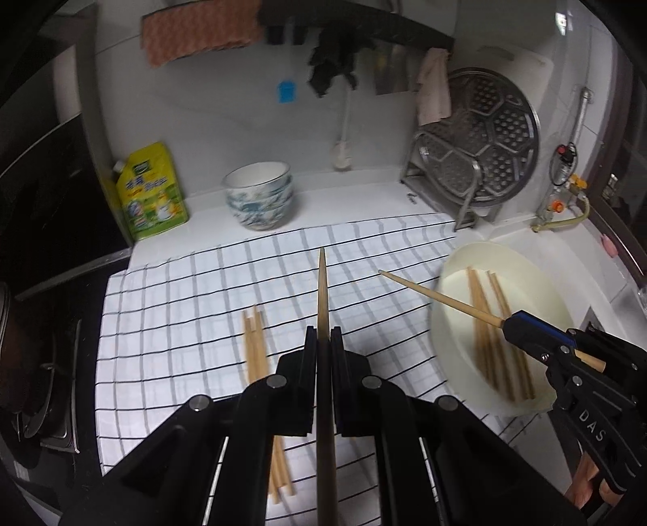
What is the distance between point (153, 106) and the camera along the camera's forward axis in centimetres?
28.6

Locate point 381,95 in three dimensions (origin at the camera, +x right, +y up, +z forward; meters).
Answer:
(0.128, 0.380, 0.426)

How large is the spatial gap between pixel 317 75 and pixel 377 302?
1.252ft

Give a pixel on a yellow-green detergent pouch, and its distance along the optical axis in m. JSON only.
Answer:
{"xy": [149, 190], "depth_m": 0.374}

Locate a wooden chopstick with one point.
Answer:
[322, 291]

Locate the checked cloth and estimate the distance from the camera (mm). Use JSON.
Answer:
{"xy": [181, 291], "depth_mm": 333}

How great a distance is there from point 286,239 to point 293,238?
0.038ft

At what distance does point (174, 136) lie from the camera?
13.68 inches

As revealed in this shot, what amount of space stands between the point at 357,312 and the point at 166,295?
0.950 ft

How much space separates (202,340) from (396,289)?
29.2cm

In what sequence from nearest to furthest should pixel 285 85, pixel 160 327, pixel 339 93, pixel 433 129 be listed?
pixel 160 327
pixel 285 85
pixel 339 93
pixel 433 129

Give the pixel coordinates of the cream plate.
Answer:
(538, 279)

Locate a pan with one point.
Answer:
[37, 384]

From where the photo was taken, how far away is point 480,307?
1.065ft

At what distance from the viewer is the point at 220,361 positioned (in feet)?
0.903

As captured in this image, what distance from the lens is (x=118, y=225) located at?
34.0 cm

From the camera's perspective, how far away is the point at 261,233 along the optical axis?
0.436 m

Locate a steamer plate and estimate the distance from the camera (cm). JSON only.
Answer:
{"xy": [485, 137], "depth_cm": 35.8}

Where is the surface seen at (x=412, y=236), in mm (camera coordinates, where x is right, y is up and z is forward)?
(172, 66, 452)

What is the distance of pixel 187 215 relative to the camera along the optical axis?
459 millimetres

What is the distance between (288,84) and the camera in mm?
314

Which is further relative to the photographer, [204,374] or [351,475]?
[204,374]

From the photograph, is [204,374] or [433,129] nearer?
[204,374]
